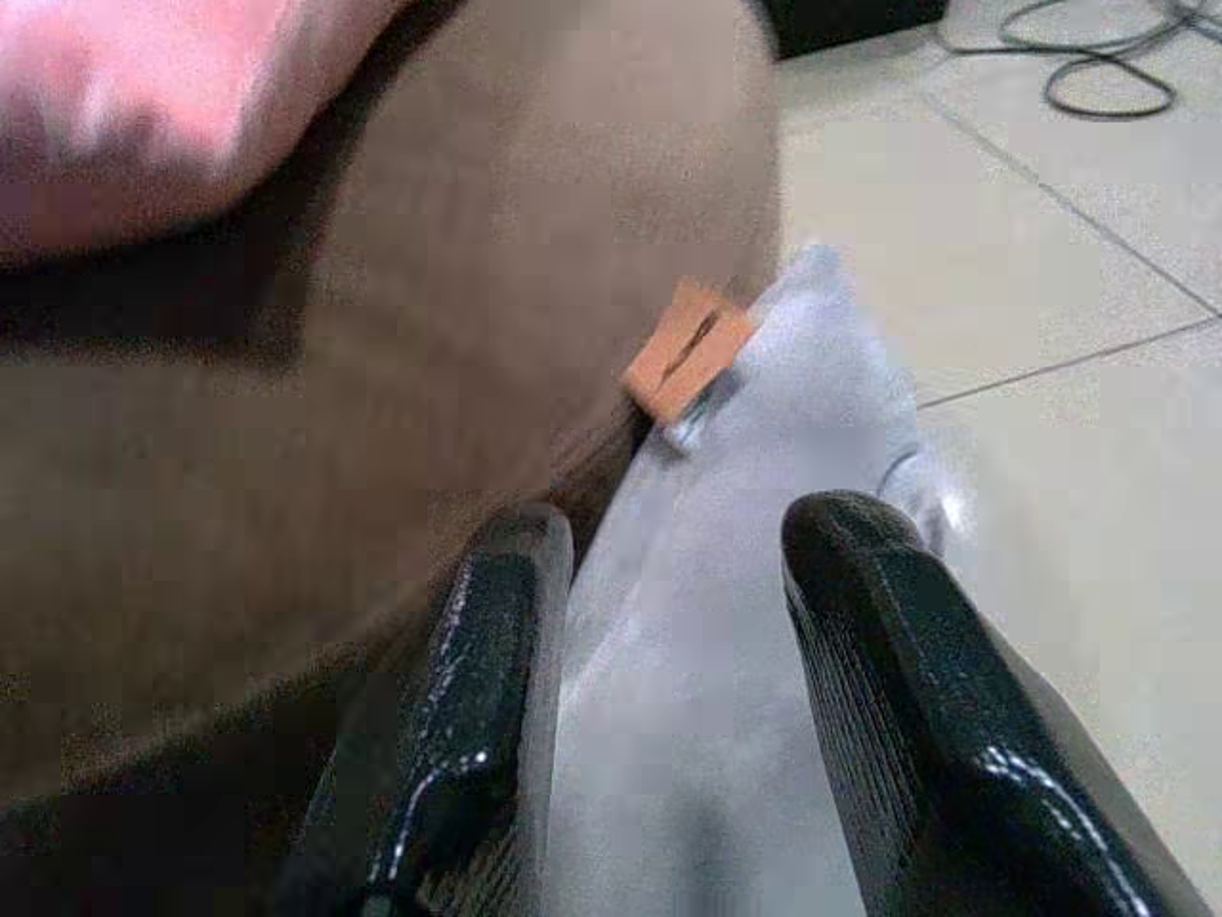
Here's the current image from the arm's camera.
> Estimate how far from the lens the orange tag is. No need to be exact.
Close to 11 in.
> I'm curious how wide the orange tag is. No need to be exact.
2 in
